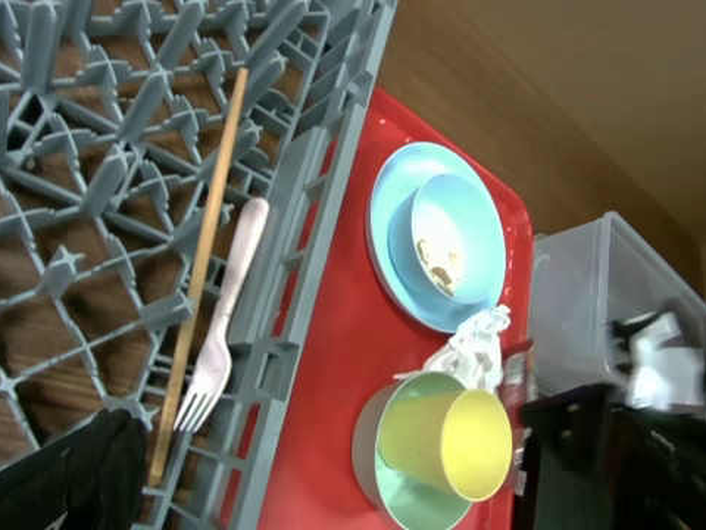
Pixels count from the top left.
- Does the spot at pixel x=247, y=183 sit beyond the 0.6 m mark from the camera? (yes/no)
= no
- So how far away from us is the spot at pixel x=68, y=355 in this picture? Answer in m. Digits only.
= 0.260
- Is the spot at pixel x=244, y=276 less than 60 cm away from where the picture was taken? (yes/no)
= yes
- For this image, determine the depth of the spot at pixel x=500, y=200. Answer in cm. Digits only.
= 53.6
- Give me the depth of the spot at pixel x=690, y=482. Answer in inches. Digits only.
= 2.6
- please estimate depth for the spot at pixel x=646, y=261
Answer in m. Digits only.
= 0.560
